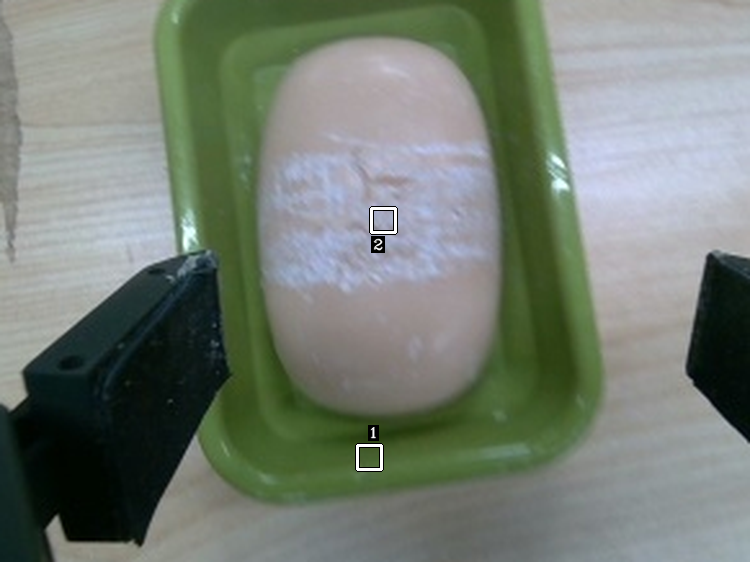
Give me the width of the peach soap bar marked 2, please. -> about 5.6 centimeters
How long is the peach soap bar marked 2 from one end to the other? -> about 9.0 centimeters
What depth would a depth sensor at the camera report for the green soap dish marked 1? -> about 12.9 centimeters
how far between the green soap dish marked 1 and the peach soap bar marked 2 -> about 5.5 centimeters
